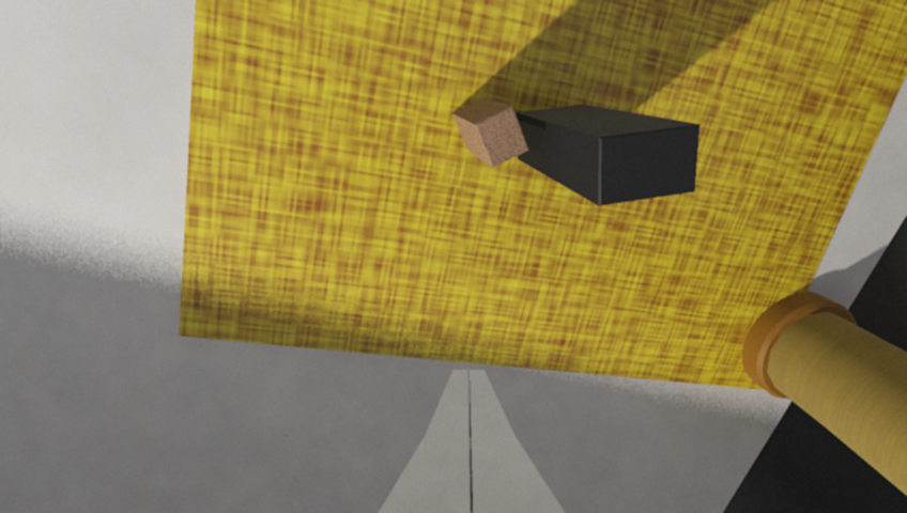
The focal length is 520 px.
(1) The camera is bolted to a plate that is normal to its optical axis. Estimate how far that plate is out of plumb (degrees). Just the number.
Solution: 67
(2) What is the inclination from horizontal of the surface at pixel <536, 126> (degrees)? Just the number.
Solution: 90
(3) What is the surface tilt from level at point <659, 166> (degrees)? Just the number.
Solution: 0
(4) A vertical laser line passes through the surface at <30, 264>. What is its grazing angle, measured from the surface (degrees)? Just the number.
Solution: 90
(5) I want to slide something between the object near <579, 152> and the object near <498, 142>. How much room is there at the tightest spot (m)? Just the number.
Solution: 0.012
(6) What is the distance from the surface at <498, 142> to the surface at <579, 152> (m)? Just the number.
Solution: 0.045
